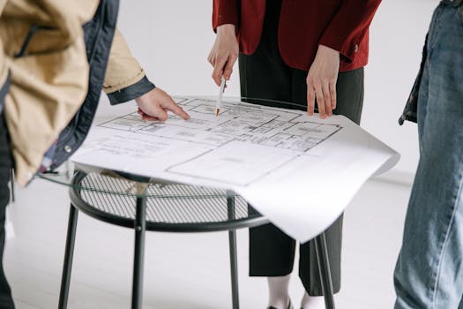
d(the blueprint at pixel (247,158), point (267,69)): 86cm.
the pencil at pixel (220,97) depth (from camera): 269cm.
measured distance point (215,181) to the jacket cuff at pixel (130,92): 41cm.
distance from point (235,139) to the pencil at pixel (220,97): 33cm.
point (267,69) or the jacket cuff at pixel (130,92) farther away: Point (267,69).
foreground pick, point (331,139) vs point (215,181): Point (215,181).
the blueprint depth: 224cm.
